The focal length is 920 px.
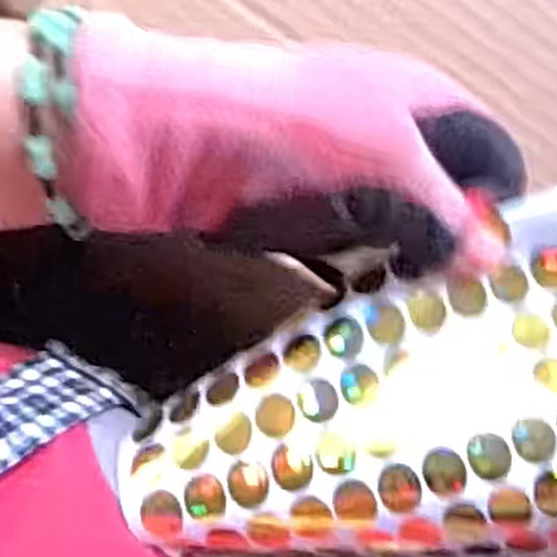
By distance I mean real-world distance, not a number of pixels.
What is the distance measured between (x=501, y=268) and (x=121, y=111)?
0.117 meters

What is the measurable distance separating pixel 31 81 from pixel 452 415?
5.61 inches

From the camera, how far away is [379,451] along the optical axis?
24.9 centimetres

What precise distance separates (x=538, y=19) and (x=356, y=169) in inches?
6.65

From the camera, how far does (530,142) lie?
361mm

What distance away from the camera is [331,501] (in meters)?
0.247

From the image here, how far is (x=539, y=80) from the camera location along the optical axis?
0.365m

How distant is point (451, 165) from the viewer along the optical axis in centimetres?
26.8

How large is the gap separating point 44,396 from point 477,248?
0.134 m

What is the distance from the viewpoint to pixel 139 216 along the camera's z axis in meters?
0.264

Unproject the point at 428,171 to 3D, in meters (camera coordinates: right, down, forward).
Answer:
(0.041, -0.029, 0.251)

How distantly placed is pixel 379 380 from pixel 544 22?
0.184 meters

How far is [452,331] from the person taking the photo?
0.867 feet

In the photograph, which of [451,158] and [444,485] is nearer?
[444,485]

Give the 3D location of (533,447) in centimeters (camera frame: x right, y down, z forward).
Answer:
(6.9, 4.6, 24.3)

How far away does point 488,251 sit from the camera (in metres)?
0.268

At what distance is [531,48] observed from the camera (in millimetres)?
367

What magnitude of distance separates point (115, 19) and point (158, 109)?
3.5 centimetres

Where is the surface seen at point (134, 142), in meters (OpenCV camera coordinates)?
(-0.038, -0.035, 0.249)
